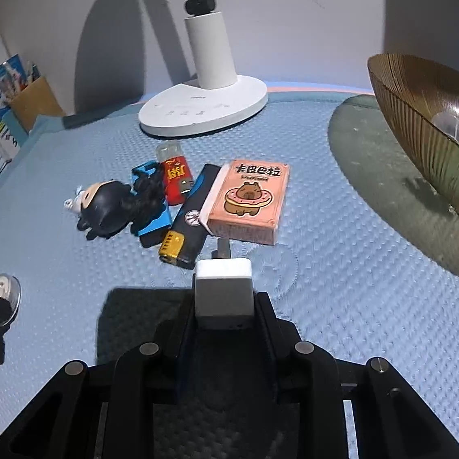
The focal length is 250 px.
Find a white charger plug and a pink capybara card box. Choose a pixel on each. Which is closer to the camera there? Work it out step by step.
White charger plug: at (224, 294), depth ≈ 10.8 cm
Pink capybara card box: at (248, 201), depth ≈ 14.3 cm
Comparison: 10.8 < 14.3
Answer: white charger plug
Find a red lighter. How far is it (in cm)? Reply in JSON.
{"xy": [177, 176], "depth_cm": 18.3}
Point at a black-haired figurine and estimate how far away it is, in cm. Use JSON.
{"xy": [106, 209], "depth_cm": 15.1}
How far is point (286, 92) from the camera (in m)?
0.259
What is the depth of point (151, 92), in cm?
37.0
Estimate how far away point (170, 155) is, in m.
0.212
